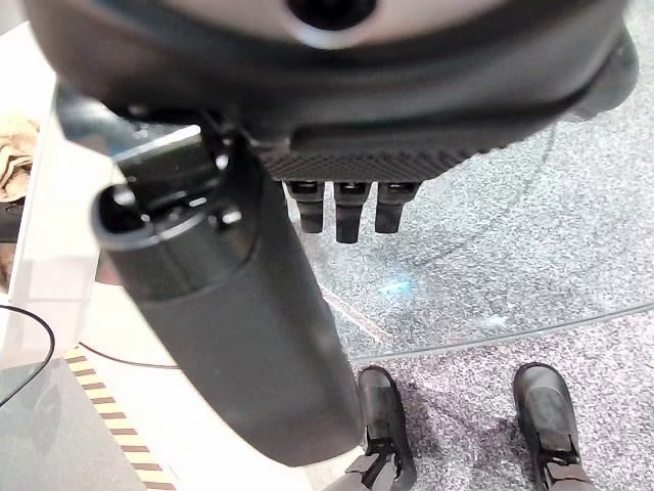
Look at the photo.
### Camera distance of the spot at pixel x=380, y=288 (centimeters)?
61.4

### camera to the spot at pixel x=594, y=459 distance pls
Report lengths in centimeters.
46.8

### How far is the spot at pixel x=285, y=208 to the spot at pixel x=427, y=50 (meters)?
0.048

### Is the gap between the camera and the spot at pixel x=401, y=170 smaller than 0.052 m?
No.

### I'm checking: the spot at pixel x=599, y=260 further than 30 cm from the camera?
Yes.

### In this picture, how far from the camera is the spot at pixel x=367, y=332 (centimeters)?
61.0

